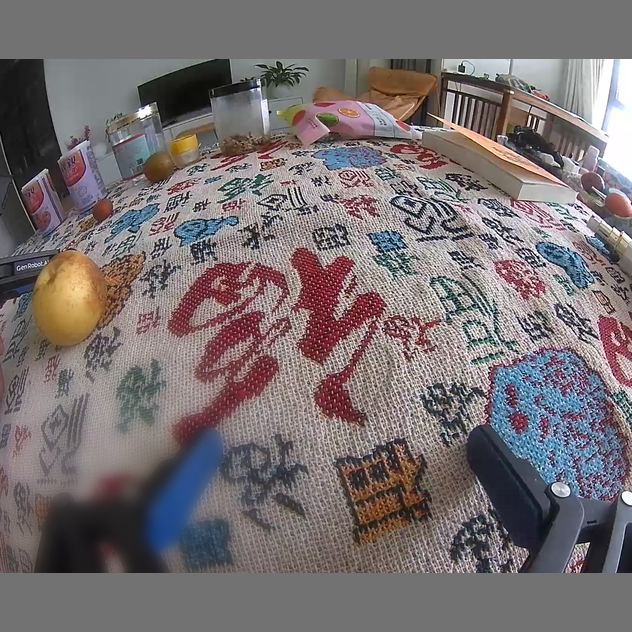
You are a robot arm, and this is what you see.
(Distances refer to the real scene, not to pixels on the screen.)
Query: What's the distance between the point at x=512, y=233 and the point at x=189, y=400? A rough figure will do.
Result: ~26 centimeters
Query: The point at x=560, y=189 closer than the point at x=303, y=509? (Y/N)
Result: N
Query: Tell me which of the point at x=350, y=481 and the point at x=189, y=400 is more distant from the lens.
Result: the point at x=189, y=400
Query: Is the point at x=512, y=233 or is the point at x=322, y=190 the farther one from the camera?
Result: the point at x=322, y=190
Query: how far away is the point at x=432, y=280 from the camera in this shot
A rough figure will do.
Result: ~16 centimeters
